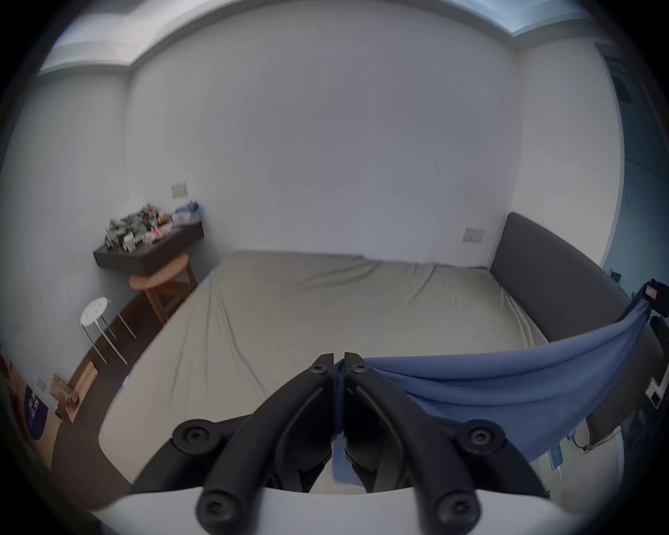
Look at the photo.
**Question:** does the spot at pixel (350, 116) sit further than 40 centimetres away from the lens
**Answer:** Yes.

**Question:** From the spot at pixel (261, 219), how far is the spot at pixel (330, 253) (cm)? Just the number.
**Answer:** 52.3

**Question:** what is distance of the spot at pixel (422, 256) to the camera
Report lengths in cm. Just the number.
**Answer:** 130.4

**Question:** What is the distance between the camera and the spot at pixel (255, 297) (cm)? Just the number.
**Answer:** 94.2

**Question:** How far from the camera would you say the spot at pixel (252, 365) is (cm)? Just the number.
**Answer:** 60.0

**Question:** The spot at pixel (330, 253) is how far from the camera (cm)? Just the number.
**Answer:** 133.8

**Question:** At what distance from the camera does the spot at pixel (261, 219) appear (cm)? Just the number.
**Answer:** 125.1

